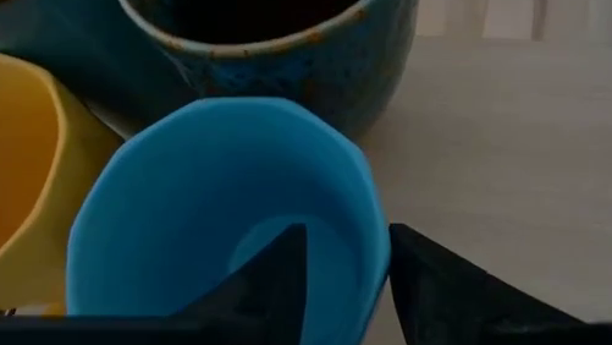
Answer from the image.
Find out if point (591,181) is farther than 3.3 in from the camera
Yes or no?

yes

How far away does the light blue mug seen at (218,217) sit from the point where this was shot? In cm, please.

14.4 cm

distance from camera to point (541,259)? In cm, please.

17.8 cm

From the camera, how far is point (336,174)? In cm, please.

12.0 cm

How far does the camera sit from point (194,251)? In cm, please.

14.1 cm

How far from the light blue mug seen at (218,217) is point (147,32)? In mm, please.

65 mm

